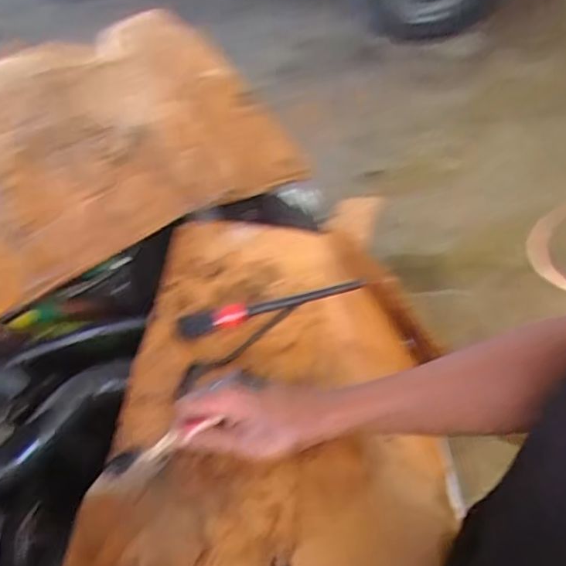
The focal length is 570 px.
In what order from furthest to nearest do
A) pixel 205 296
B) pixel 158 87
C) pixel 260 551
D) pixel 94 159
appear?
pixel 158 87, pixel 94 159, pixel 205 296, pixel 260 551

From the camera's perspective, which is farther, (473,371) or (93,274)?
(93,274)

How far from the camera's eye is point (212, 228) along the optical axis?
74.6cm

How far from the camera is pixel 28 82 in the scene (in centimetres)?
88.8

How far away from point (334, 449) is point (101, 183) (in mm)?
463

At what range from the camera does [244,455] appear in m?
0.53

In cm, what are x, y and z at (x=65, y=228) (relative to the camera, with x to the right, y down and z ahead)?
(-27.9, -7.0, 71.9)

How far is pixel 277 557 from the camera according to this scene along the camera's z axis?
48.3 cm

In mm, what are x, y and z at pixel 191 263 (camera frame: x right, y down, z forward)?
(-117, -25, 719)

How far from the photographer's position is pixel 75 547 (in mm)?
493

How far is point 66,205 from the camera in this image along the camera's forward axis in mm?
737

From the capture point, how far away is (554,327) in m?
0.52

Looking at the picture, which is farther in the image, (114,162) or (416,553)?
(114,162)

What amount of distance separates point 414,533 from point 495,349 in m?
0.19

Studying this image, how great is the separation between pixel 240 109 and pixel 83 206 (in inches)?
11.69

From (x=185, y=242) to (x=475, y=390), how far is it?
1.312 ft

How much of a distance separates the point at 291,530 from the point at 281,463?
6.0 cm

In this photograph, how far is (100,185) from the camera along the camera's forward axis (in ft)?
2.46

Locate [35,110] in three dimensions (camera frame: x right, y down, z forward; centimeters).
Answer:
(-41.2, -28.6, 94.1)

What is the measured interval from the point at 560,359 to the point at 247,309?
0.32m

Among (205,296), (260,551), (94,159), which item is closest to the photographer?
(260,551)

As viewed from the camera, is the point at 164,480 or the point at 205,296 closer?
the point at 164,480

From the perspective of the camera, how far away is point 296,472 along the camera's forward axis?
0.53m
